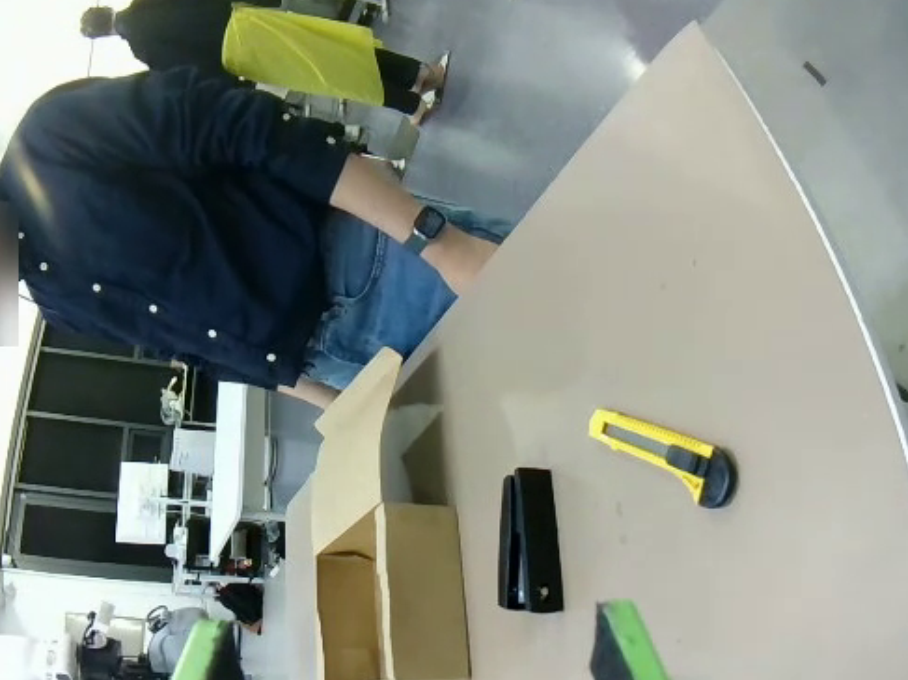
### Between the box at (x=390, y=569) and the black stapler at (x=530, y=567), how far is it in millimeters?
167 mm

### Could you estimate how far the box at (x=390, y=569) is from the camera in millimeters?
643 mm

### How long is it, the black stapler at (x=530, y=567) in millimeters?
118 mm

